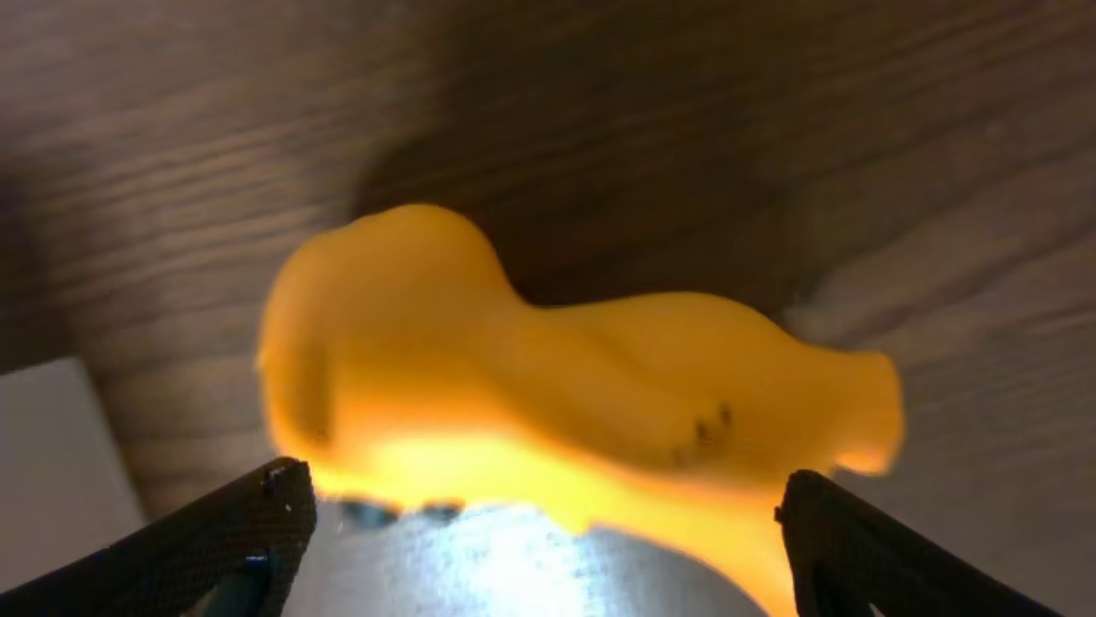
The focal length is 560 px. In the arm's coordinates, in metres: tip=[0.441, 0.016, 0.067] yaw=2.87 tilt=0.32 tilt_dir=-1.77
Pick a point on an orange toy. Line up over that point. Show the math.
Orange toy: at (447, 422)
Where the gripper would land: (549, 395)
Error right in the image ≈ -0.021 m
Error up in the image ≈ 0.008 m, after correcting for the viewing angle (in raw pixels, the point is below the landing spot)
Image right, in the arm's axes = (cos(yaw), sin(yaw)) = (cos(2.87), sin(2.87)) = (-0.963, 0.268)
Image up, in the arm's axes = (-sin(yaw), cos(yaw)) = (-0.268, -0.963)
Move = error right × image right + error up × image up = -0.021 × (-0.963, 0.268) + 0.008 × (-0.268, -0.963) = (0.018, -0.013) m
Goal = tip + move = (0.441, 0.016) + (0.018, -0.013) = (0.459, 0.003) m
Distance to move = √(0.018² + (-0.013)²) = 0.022 m
Already lined up (within 0.02 m)? 0.022 ≥ 0.02, so no
